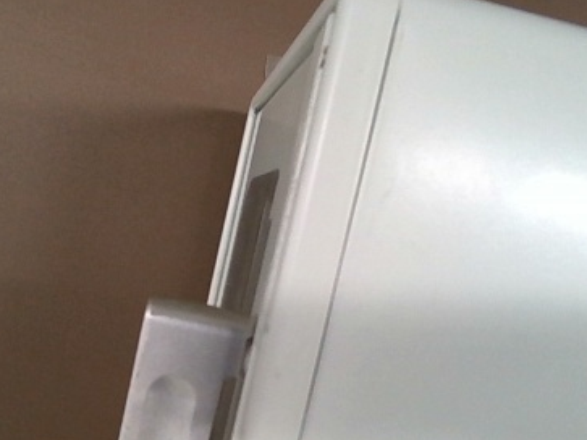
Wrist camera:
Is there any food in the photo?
No, none is visible.
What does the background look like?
A plain brown surface.
From the camera, how far is the surface at (513,62)? Measure in mm.
145
What's the distance to the surface at (513,353) from the camera position? Measure in mm.
147
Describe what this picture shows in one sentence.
A tilted close-up shows a large, smooth white box-like object with a grey slot in its side, a silvery metal piece at the lower left, and a plain brown background.
What's the z-distance of the point at (178,408) from the camera? Measure in mm.
148
